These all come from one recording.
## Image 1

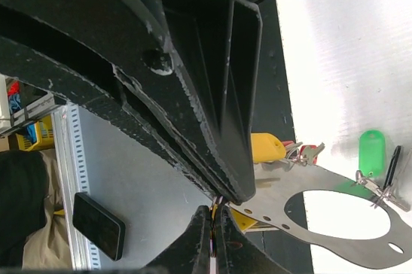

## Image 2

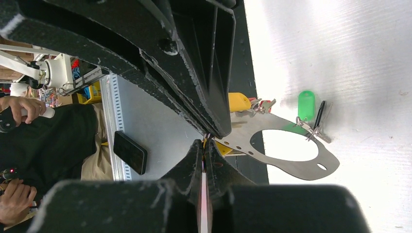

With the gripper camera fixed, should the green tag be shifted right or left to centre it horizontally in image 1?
Left.
